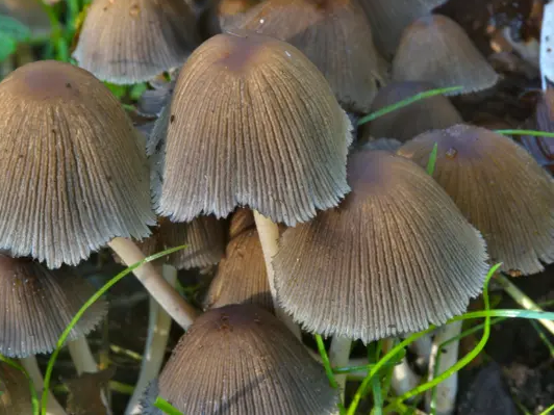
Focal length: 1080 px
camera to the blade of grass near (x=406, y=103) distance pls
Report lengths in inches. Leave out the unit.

8.0

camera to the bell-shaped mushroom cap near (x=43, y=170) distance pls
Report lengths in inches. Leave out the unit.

6.5

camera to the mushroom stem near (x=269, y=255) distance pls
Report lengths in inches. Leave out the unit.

7.2

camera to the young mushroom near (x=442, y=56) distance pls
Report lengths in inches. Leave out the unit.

8.4

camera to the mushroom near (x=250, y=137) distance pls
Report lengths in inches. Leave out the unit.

6.4

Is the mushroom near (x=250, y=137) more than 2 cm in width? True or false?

True.

